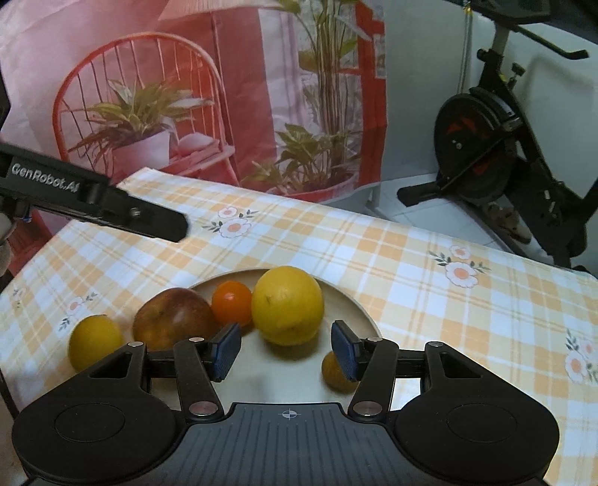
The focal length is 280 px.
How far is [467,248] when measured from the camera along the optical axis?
27.7 centimetres

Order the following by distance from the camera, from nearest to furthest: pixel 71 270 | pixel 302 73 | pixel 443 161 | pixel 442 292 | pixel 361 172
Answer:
pixel 442 292, pixel 71 270, pixel 302 73, pixel 361 172, pixel 443 161

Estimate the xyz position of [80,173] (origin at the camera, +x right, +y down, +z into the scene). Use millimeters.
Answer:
(-85, -36, 89)

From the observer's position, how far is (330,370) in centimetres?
17.6

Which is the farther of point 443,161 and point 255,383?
point 443,161

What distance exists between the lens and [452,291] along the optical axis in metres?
0.236

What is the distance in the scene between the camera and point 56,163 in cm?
7.9

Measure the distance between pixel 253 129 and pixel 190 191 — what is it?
1.048 feet

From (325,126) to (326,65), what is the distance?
181 mm

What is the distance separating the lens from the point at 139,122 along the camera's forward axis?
1.657 feet

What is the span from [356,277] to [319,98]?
0.603 meters

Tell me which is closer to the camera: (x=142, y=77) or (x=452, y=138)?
(x=142, y=77)

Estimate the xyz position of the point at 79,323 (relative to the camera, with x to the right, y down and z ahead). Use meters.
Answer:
(-0.177, 0.054, 0.188)

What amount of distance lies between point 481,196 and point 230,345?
121.4 centimetres

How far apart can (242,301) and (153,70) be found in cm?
55.4

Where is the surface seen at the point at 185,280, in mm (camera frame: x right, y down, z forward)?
(-107, 20, 286)

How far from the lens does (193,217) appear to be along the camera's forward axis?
37.1cm

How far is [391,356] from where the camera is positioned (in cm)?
8.3

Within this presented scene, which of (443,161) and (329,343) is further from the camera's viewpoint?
(443,161)

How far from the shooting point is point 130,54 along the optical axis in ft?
1.288

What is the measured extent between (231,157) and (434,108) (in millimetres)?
1062

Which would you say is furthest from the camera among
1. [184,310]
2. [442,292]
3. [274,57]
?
[274,57]

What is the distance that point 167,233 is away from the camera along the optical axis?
0.150 m
